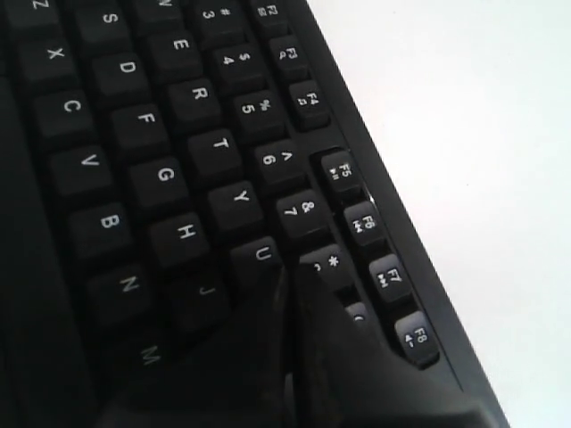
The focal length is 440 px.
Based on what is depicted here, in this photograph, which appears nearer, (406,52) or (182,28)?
(182,28)

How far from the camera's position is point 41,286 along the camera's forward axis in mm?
116

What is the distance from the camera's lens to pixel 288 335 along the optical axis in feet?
0.335

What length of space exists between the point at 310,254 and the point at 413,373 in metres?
0.071

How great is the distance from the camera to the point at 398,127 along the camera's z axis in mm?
192

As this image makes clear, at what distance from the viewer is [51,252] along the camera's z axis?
11.9 cm

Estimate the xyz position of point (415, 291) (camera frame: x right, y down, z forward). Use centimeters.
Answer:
(4.2, 3.1, 14.3)

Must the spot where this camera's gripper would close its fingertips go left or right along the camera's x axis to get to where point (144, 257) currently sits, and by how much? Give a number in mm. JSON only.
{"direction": "left", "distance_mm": 41}

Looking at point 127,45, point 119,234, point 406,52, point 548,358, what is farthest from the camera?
point 406,52

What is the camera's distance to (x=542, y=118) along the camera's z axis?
0.218 m

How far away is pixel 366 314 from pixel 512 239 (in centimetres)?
9.3

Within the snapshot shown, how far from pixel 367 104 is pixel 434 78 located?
1.59 inches

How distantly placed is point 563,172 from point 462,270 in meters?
0.080

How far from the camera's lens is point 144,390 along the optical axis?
2.27 inches

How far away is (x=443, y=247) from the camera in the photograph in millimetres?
179

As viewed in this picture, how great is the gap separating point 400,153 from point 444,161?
0.071 feet

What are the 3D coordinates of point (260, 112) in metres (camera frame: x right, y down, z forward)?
(-0.008, -0.028, 0.148)

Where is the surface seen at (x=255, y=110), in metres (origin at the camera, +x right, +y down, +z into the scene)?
(-0.010, -0.029, 0.148)

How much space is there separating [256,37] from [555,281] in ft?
0.520

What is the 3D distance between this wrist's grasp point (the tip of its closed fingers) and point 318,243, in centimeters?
2.8

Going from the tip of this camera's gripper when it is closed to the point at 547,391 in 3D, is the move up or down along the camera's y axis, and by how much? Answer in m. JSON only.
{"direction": "down", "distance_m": 0.042}

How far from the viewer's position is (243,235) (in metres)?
0.135

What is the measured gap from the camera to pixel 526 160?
20.6 centimetres

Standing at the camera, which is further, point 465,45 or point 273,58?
point 465,45

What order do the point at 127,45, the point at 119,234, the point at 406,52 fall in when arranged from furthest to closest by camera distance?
the point at 406,52 > the point at 127,45 > the point at 119,234

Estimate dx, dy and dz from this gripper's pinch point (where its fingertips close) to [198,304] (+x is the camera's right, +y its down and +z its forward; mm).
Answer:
(-26, -3, 3)

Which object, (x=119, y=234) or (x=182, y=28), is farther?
(x=182, y=28)
